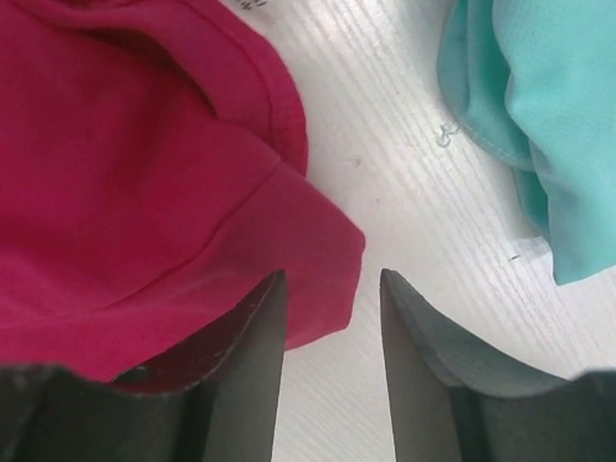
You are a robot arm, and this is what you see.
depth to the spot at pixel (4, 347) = 17.2 cm.
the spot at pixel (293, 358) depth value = 21.1 cm.
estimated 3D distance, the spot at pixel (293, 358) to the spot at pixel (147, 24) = 14.1 cm.
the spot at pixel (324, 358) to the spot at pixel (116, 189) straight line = 11.3 cm.
